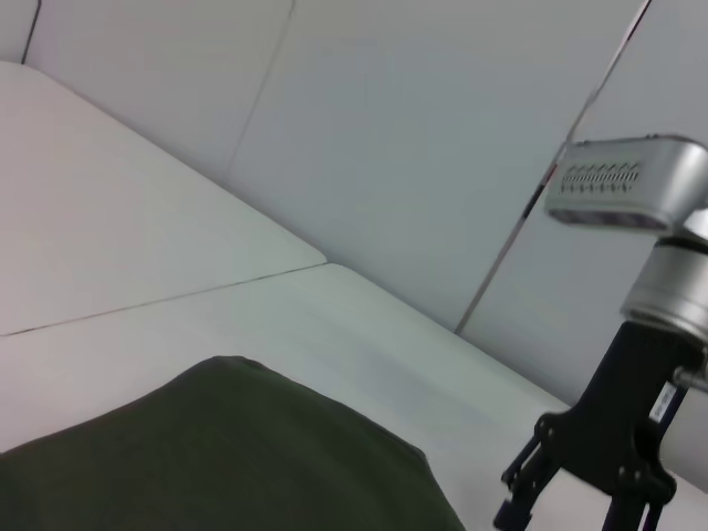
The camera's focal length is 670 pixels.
Prompt: Let me know the depth of the point at [81, 386]. (in millimeters) Use a full sentence.
Response: The point at [81, 386] appears at a camera distance of 407 mm.

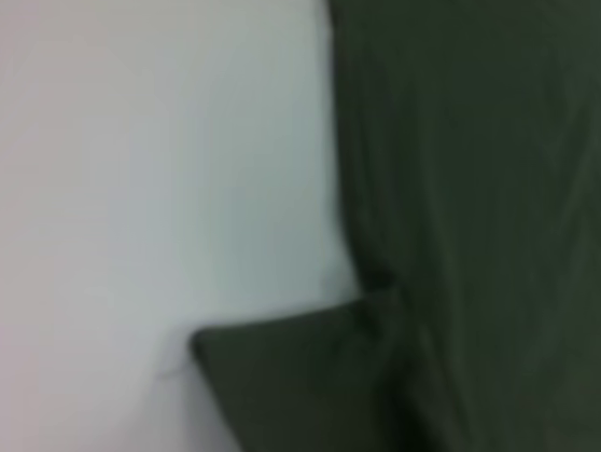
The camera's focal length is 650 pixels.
Prompt: Let me know the depth of the point at [133, 15]. (in millimeters) Use a full sentence.
Response: The point at [133, 15] appears at a camera distance of 290 mm.

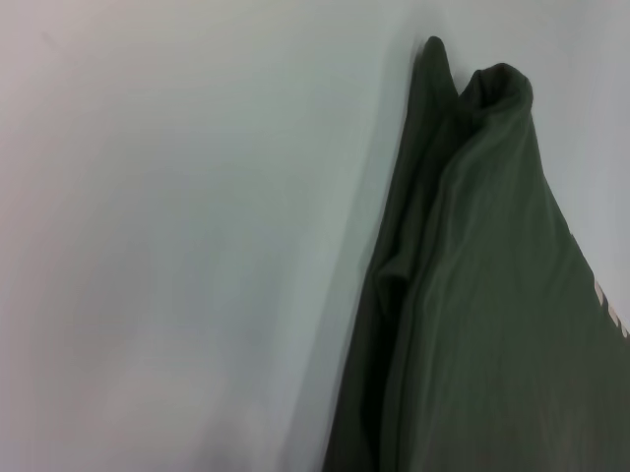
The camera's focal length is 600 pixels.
Prompt: Let me know the depth of the point at [210, 196]. (in millimeters) Use a full sentence.
Response: The point at [210, 196] appears at a camera distance of 178 mm.

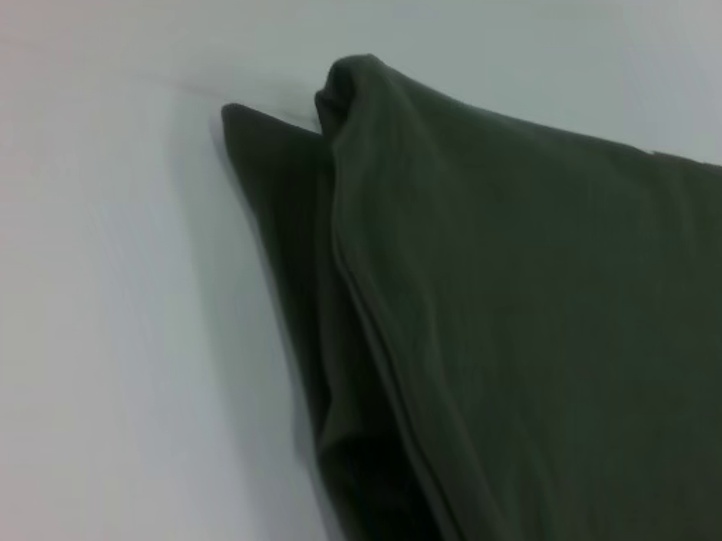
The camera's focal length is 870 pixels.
Prompt: Let me know the depth of the point at [495, 197]. (in millimeters) Use a full sentence.
Response: The point at [495, 197] appears at a camera distance of 326 mm.

